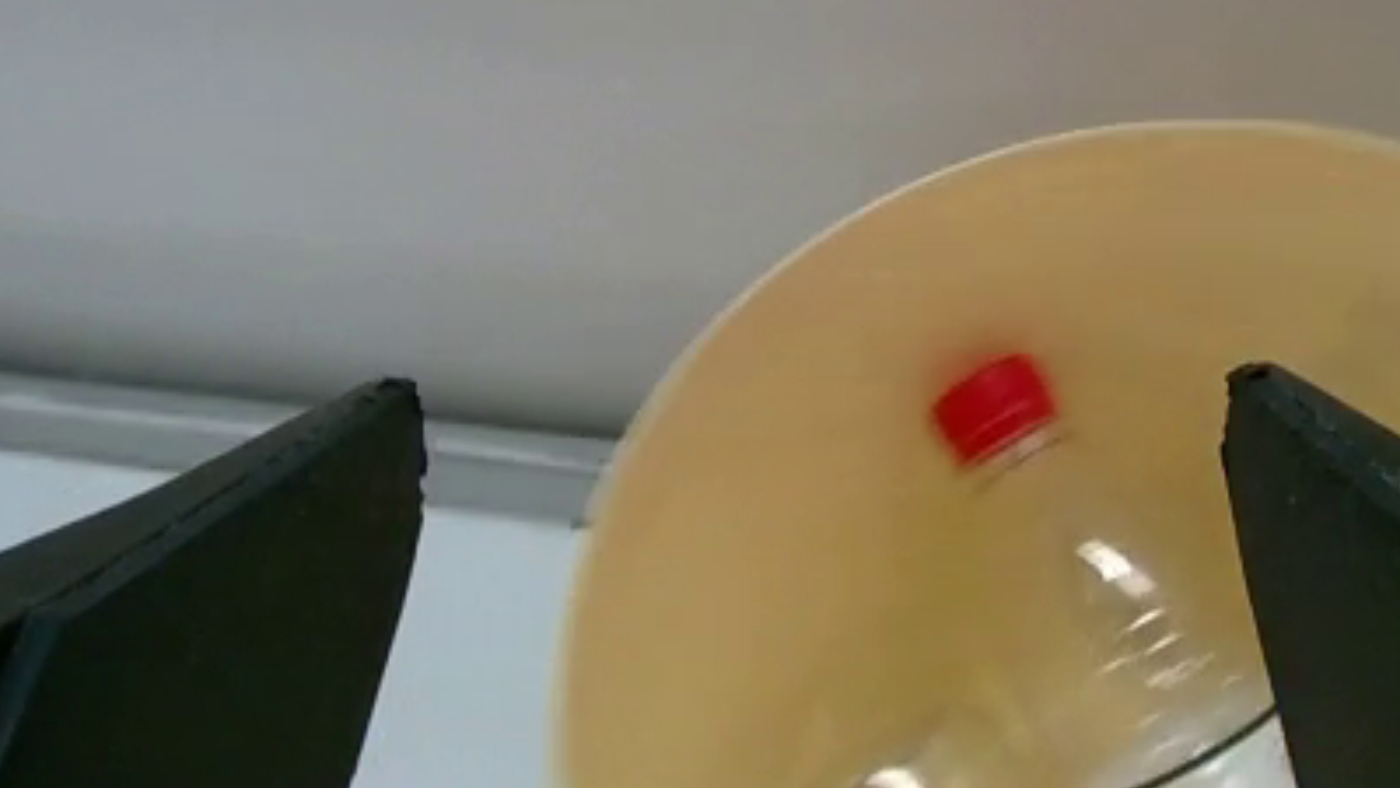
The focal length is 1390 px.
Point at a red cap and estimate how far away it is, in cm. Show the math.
Pixel: (999, 404)
Opposite edges: (943, 436), (1044, 380)
Size in the image = √((1044 − 943)² + (436 − 380)²) = 115 px
Actual size ≈ 2.8 cm
Distance = focal length × actual size / size in the image = 1390 × 2.8 / 115 = 33.8 cm
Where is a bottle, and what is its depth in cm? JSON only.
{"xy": [1163, 737], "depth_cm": 35.3}
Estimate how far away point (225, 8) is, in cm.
46.7
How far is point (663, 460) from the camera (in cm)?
28.3
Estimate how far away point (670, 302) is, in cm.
53.3
